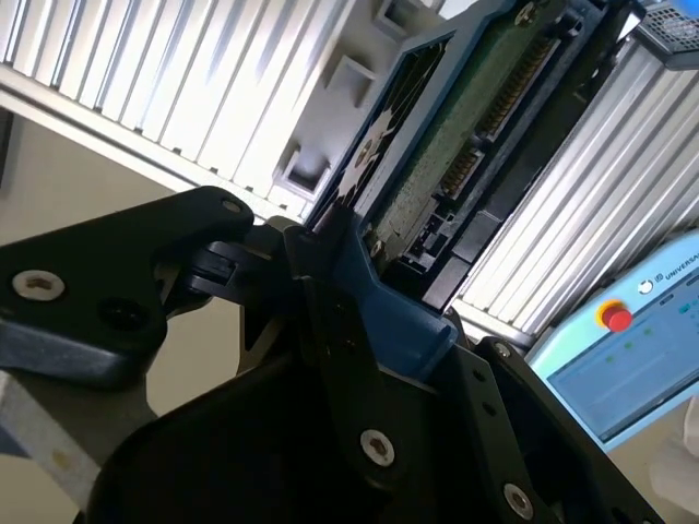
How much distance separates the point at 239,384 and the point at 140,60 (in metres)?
0.436

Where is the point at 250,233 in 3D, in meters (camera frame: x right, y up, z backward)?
(-0.027, 0.007, -0.120)

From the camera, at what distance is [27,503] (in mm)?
1606

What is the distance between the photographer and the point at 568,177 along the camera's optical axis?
475 millimetres

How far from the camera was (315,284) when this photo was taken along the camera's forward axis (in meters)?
0.099

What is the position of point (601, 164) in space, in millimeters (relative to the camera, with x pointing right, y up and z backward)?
(278, 105, -471)

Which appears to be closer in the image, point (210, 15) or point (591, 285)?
point (210, 15)

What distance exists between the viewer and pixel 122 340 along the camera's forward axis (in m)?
0.065

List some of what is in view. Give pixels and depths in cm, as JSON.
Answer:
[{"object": "disk", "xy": [470, 121], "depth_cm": 11.5}, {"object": "red button", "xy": [619, 317], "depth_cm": 48.4}]

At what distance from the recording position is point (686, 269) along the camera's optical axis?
490 mm

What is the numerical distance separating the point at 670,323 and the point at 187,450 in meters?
0.623

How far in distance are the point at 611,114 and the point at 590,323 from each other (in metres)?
0.234

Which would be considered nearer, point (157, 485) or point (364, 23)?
point (157, 485)

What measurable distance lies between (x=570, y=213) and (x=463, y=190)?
1.444 ft

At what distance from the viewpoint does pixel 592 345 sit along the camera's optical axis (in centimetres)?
52.0

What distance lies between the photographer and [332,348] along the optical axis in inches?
3.24

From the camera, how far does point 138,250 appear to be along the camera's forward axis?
0.083m
